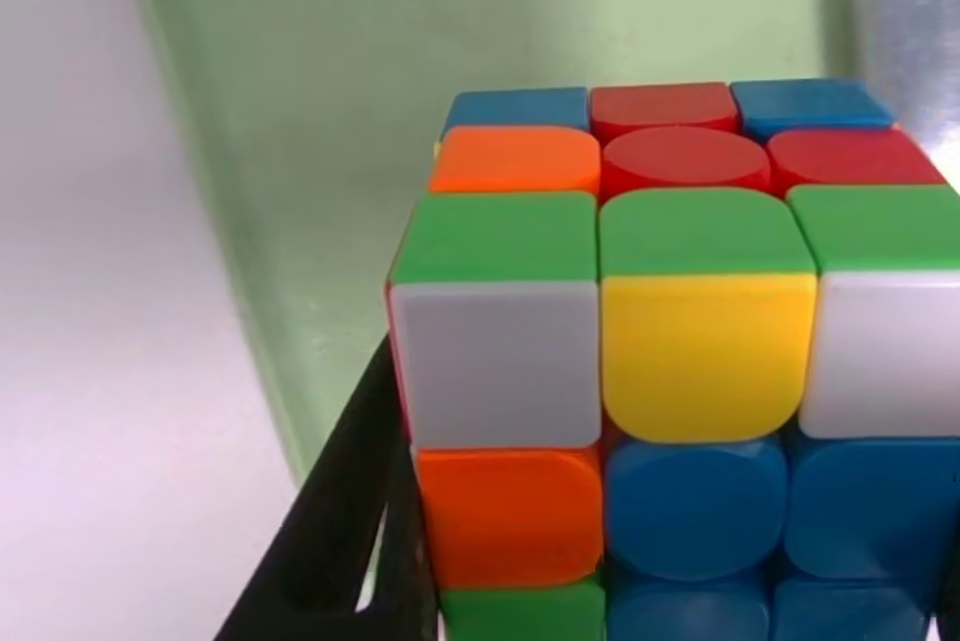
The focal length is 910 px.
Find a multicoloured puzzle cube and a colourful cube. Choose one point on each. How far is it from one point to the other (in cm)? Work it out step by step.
Multicoloured puzzle cube: pixel (704, 285), depth ≈ 8.5 cm
Colourful cube: pixel (491, 278), depth ≈ 8.6 cm
Offset in the image plane ≈ 2.0 cm
Depth offset = 8.6 - 8.5 = 0.1 cm
Distance = sqrt(offset in the image plane^2 + depth offset^2) = sqrt(2.0^2 + 0.1^2) = 2.0 cm
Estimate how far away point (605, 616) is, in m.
0.111
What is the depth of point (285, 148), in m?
0.208
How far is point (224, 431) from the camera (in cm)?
23.2
